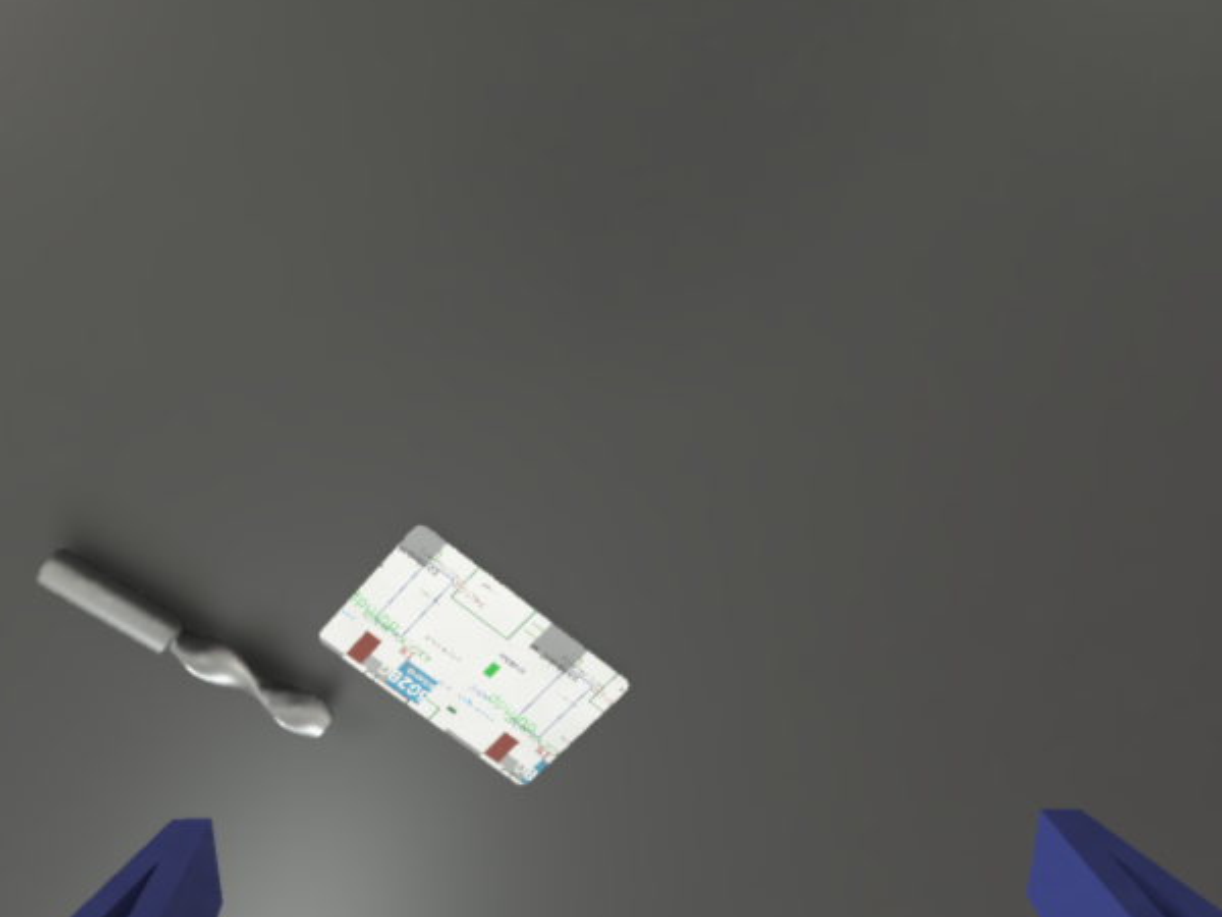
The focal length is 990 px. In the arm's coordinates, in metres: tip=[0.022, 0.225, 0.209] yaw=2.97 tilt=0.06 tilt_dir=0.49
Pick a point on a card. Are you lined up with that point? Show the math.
Card: at (471, 657)
Going straight down, the gripper lands at: (595, 397)
Error right in the picture ≈ -0.039 m
Error up in the picture ≈ -0.086 m
Picture right, in the arm's axes = (cos(yaw), sin(yaw)) = (cos(2.97), sin(2.97)) = (-0.985, 0.171)
Picture up, in the arm's axes = (-sin(yaw), cos(yaw)) = (-0.171, -0.985)
Move = error right * picture right + error up * picture up = -0.039 * (-0.985, 0.171) + (-0.086) * (-0.171, -0.985) = (0.053, 0.078) m
Goal = tip + move = (0.022, 0.225) + (0.053, 0.078) = (0.075, 0.303) m
Length of the move = sqrt(0.053^2 + 0.078^2) = 0.094 m
Lined up (within 0.02 m)? 0.094 >= 0.02, so no
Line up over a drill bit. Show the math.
Drill bit: at (172, 634)
Going straight down, the gripper lands at: (595, 397)
Error right in the picture ≈ -0.130 m
Error up in the picture ≈ -0.072 m
Picture right, in the arm's axes = (cos(yaw), sin(yaw)) = (cos(2.97), sin(2.97)) = (-0.985, 0.171)
Picture up, in the arm's axes = (-sin(yaw), cos(yaw)) = (-0.171, -0.985)
Move = error right * picture right + error up * picture up = -0.130 * (-0.985, 0.171) + (-0.072) * (-0.171, -0.985) = (0.140, 0.049) m
Goal = tip + move = (0.022, 0.225) + (0.140, 0.049) = (0.162, 0.274) m
Length of the move = sqrt(0.140^2 + 0.049^2) = 0.148 m
Lined up before moving (within 0.02 m)? 0.148 >= 0.02, so no
